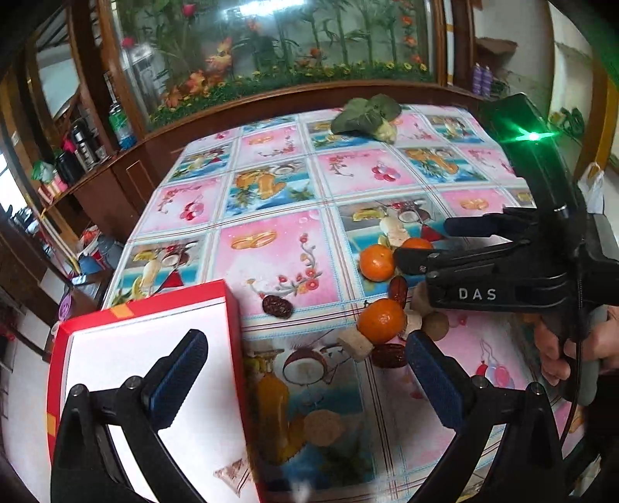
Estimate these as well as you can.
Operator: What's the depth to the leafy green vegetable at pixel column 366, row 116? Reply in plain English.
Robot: From the viewpoint of this photo, the leafy green vegetable at pixel column 366, row 116 is 36.6 centimetres away.
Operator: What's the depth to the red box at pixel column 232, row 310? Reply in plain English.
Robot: From the viewpoint of this photo, the red box at pixel column 232, row 310 is 18.6 centimetres away.
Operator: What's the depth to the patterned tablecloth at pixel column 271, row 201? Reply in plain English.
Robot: From the viewpoint of this photo, the patterned tablecloth at pixel column 271, row 201 is 30.4 centimetres away.
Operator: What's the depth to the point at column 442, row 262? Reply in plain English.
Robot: From the viewpoint of this photo, the point at column 442, row 262 is 12.2 centimetres away.
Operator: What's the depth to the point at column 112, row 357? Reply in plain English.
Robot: From the viewpoint of this photo, the point at column 112, row 357 is 17.0 centimetres away.
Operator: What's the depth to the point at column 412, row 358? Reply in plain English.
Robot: From the viewpoint of this photo, the point at column 412, row 358 is 9.7 centimetres away.
